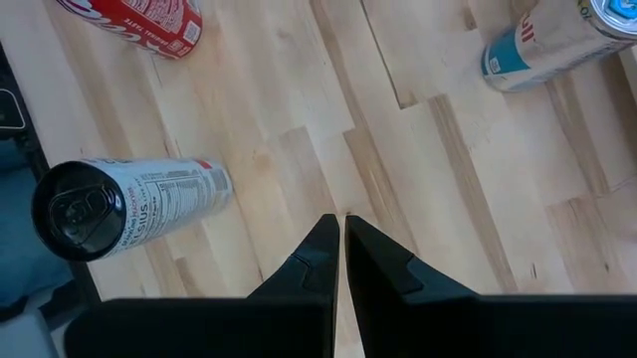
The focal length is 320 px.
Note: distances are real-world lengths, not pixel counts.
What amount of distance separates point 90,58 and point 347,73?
0.869ft

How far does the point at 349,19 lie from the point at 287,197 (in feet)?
0.58

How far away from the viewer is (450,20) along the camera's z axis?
0.938 feet

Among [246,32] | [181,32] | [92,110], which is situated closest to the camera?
[181,32]

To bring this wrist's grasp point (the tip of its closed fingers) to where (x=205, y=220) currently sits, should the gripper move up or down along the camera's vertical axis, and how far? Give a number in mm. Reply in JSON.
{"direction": "down", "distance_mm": 26}

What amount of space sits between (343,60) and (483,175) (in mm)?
165

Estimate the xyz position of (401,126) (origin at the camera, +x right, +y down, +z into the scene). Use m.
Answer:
(0.079, -0.045, 0.297)

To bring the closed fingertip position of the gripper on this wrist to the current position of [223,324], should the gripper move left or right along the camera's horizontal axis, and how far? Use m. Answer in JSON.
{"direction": "left", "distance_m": 0.020}

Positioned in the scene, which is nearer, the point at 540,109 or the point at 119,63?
the point at 540,109

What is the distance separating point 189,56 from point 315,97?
13.2 cm

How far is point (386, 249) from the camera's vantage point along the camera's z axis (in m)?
0.08

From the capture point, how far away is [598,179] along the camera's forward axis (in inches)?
10.97

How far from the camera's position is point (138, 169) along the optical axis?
192mm

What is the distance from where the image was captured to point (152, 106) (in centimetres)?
32.4

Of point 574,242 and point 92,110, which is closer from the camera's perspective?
point 574,242

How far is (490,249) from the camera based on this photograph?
29.4cm

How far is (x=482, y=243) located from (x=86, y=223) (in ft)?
1.00

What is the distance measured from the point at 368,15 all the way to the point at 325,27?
0.04 metres

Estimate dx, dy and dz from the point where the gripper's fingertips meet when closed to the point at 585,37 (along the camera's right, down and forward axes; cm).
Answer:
(13.3, -9.2, 6.1)

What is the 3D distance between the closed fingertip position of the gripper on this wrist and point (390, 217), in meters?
0.20

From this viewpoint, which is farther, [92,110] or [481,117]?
[92,110]

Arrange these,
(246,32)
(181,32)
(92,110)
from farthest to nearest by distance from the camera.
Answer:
(92,110), (246,32), (181,32)

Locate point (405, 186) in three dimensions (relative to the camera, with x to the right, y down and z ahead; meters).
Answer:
(0.083, 0.010, 0.300)

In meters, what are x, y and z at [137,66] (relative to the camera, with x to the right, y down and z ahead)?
(-0.179, -0.111, 0.324)

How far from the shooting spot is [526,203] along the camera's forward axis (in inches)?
11.32

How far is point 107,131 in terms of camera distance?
332 millimetres

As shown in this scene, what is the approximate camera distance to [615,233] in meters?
0.28
